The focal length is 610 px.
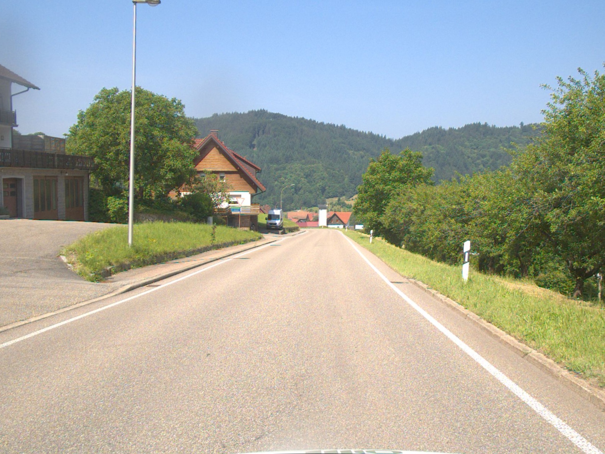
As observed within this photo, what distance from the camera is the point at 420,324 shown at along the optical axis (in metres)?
9.39

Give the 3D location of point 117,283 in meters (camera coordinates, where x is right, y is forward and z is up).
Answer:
(-4.59, 15.32, -1.34)

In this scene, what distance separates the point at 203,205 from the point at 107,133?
1202cm

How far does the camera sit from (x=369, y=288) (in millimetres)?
14734

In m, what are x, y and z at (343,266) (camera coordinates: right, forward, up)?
(1.49, 22.10, -1.36)

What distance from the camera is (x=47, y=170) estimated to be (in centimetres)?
4464

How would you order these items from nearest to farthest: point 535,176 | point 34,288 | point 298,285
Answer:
1. point 34,288
2. point 298,285
3. point 535,176

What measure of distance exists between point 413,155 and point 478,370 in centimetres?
5192

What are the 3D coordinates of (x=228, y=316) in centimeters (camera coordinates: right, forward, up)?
(-124, 1023, -141)

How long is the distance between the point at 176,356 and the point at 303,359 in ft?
4.88

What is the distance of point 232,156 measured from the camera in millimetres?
75658

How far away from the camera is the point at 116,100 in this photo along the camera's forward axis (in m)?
54.2

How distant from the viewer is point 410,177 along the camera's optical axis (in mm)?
55718

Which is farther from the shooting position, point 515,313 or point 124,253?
point 124,253

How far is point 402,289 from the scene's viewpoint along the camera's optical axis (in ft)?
48.2

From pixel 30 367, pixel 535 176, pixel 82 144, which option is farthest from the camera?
pixel 82 144

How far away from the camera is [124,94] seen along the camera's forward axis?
179ft

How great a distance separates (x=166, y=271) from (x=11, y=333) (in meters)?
10.0

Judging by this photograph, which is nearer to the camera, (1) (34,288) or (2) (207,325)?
(2) (207,325)

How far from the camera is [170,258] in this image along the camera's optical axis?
79.5ft

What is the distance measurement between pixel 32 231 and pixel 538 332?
19.5 meters

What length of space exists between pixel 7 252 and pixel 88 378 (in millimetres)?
12425

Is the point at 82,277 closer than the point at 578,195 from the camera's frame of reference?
No
